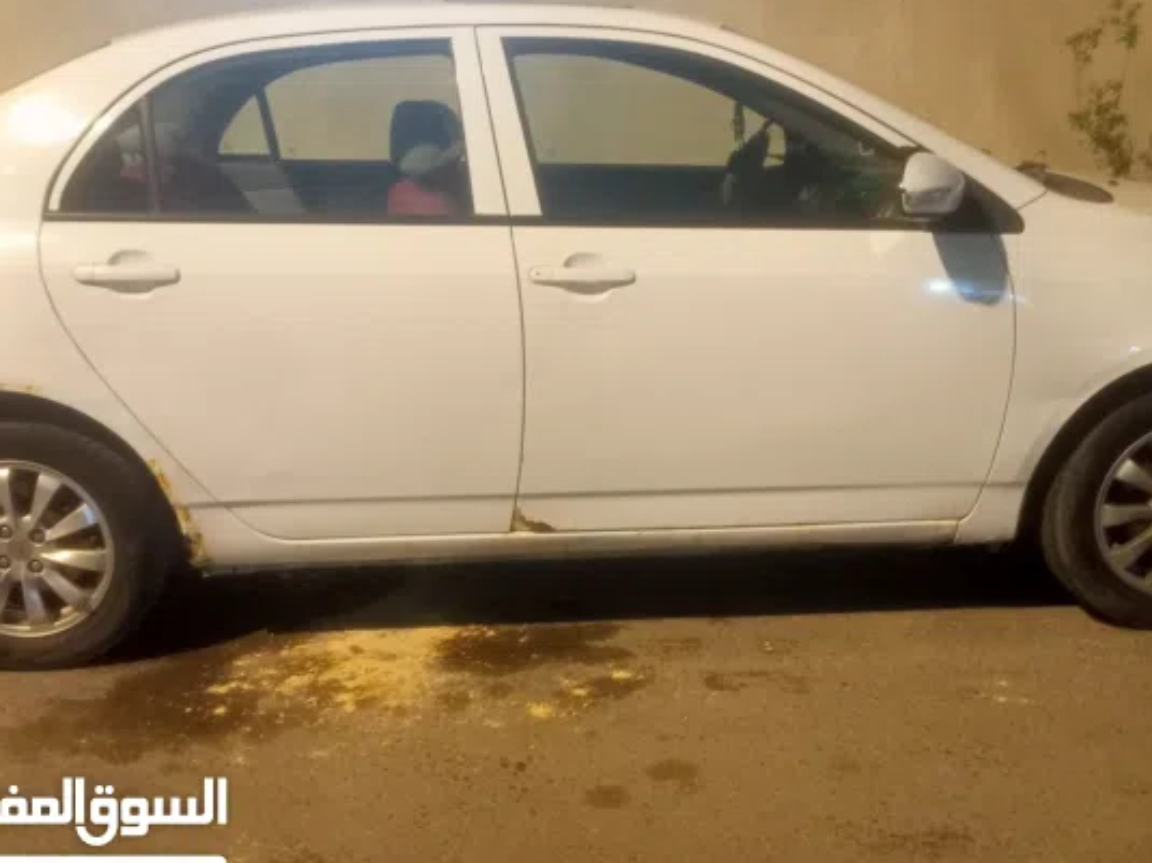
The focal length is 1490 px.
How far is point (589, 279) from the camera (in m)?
3.07
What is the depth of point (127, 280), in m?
3.06
